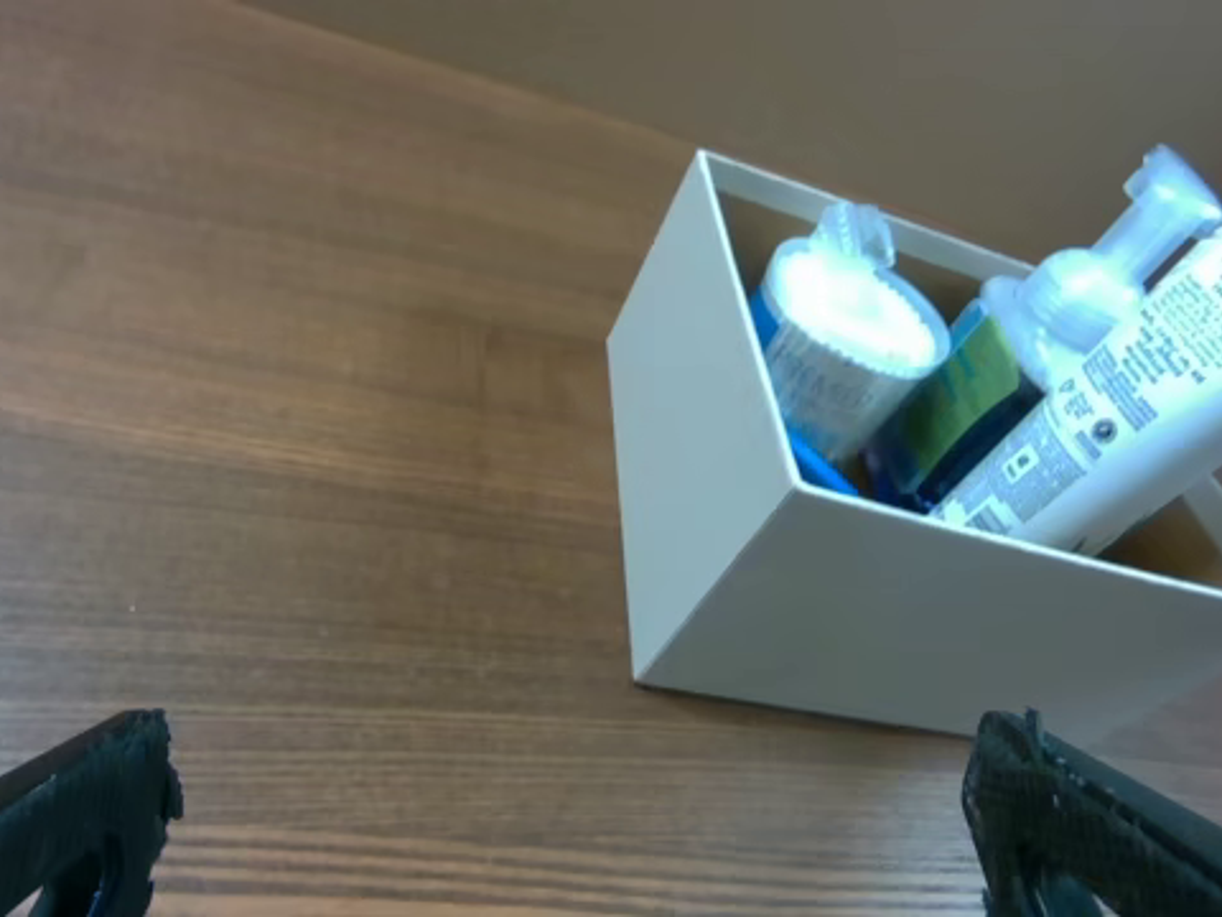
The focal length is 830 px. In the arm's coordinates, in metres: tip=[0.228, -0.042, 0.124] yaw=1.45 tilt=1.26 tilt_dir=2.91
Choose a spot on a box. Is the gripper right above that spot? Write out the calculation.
Box: at (823, 607)
Going straight down, the gripper lands: below the picture
Error right in the picture: about 0.103 m
Error up in the picture: about 0.097 m
Picture right, in the arm's axes = (cos(yaw), sin(yaw)) = (cos(1.45), sin(1.45)) = (0.121, 0.993)
Picture up, in the arm's axes = (-sin(yaw), cos(yaw)) = (-0.993, 0.121)
Move = error right * picture right + error up * picture up = 0.103 * (0.121, 0.993) + 0.097 * (-0.993, 0.121) = (-0.084, 0.114) m
New position = tip + move = (0.228, -0.042) + (-0.084, 0.114) = (0.144, 0.072) m
Distance to move = sqrt((-0.084)^2 + 0.114^2) = 0.142 m
Lined up (within 0.02 m)? 0.142 >= 0.02, so no
